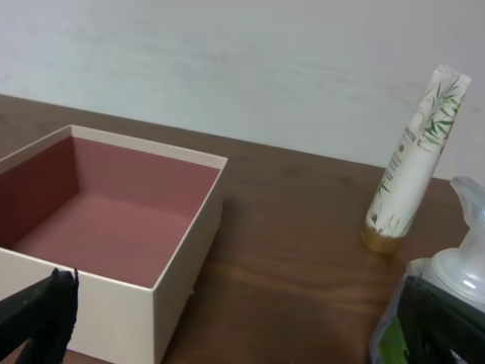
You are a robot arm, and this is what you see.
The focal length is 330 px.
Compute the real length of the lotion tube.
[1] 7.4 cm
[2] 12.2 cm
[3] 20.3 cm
3
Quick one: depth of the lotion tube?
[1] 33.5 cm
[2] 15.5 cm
1
